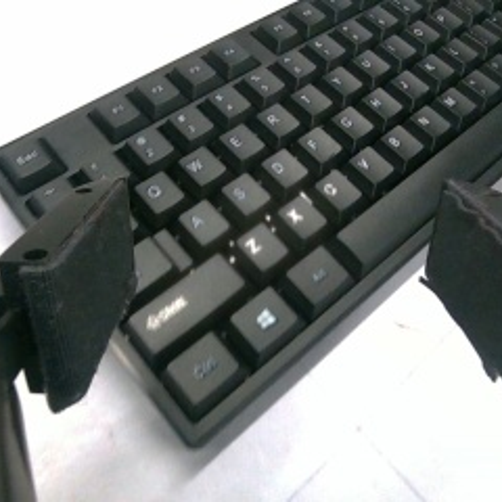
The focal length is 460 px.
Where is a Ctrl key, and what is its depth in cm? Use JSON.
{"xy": [203, 375], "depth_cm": 13.2}
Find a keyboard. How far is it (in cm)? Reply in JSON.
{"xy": [285, 143], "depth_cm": 17.8}
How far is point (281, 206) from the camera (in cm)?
16.6
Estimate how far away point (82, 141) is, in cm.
17.0
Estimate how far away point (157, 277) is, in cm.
14.4
